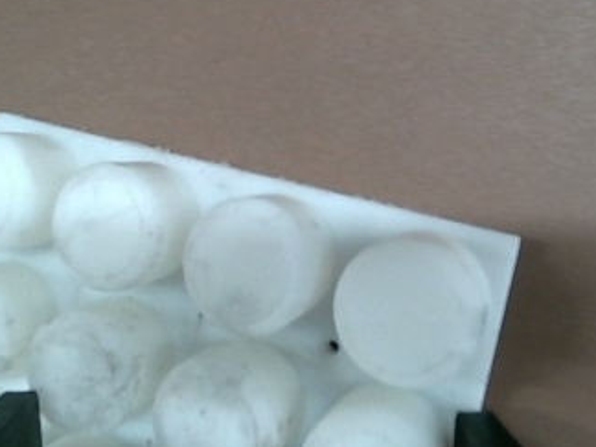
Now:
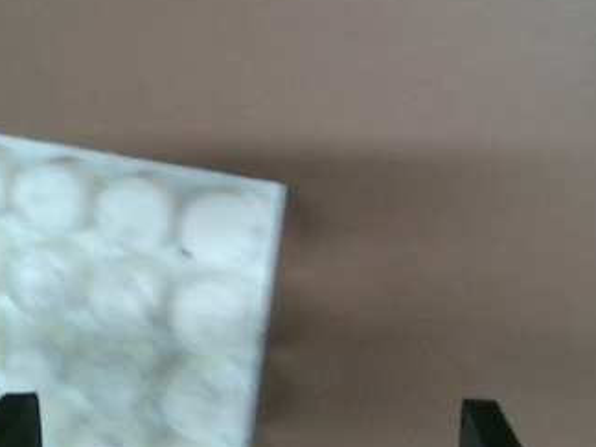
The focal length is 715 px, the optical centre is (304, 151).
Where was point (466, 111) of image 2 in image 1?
out of view
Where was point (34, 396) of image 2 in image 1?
on the gripper
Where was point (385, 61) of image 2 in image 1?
out of view
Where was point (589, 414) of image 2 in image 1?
out of view
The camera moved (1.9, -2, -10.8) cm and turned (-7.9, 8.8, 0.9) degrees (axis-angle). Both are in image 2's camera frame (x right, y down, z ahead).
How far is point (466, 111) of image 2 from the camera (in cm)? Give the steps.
Match in image 1: out of view, so can't triangulate
Depth ≈ 24.4 cm
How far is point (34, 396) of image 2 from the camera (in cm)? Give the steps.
Match in image 1: it moves with the camera, so can't triangulate
Depth ≈ 14.7 cm
